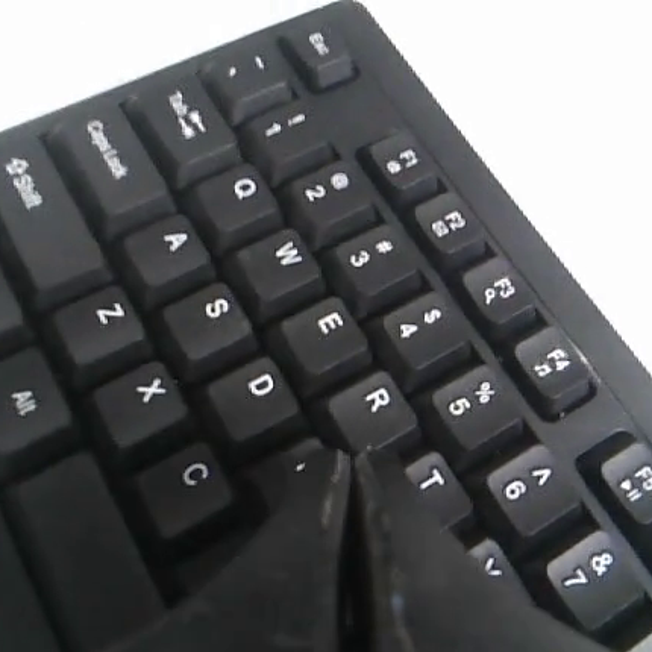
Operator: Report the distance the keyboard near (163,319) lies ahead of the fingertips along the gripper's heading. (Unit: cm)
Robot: about 4.3 centimetres
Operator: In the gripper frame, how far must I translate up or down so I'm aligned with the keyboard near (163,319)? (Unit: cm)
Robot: up 2.3 centimetres
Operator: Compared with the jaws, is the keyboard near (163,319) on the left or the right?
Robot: left
